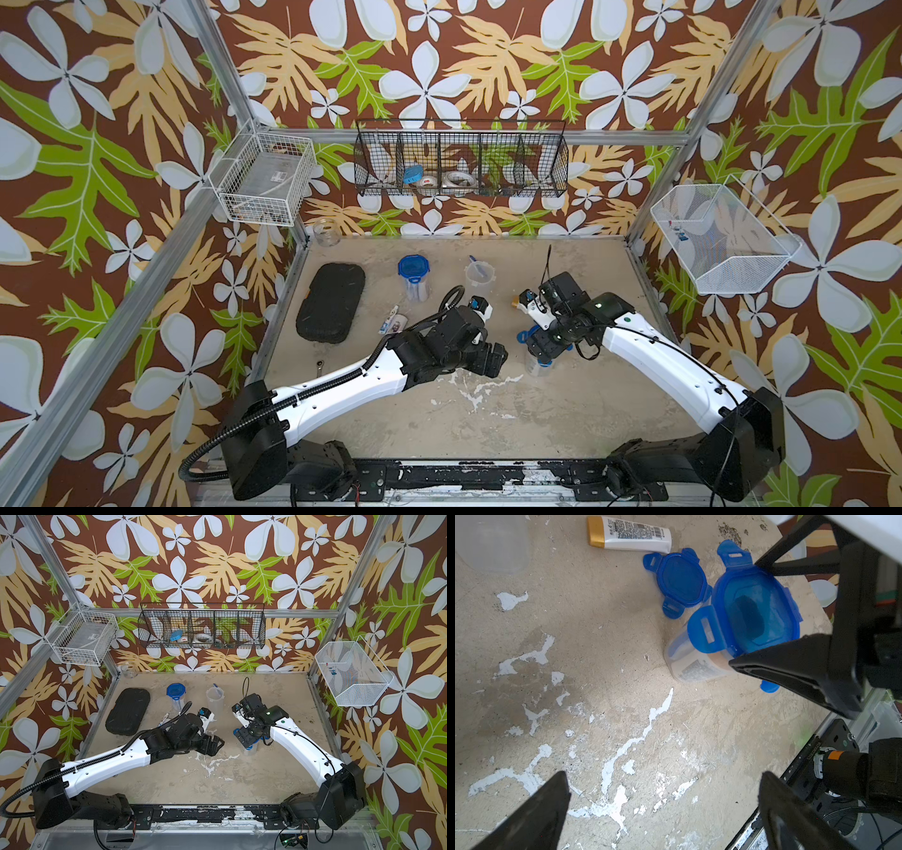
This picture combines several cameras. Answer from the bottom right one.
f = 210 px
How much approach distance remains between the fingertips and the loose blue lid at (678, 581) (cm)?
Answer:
28.8 cm
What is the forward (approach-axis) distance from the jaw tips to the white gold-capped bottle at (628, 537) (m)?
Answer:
0.274 m
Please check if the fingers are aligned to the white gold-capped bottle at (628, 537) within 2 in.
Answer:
no
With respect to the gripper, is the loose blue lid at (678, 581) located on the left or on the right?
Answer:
right
